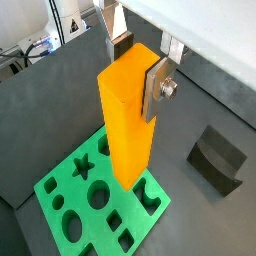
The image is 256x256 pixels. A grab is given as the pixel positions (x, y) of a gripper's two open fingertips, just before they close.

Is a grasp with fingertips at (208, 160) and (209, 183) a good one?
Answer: Yes

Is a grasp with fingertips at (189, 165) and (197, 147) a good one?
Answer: No

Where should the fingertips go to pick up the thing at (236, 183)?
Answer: [[200, 175], [208, 156]]

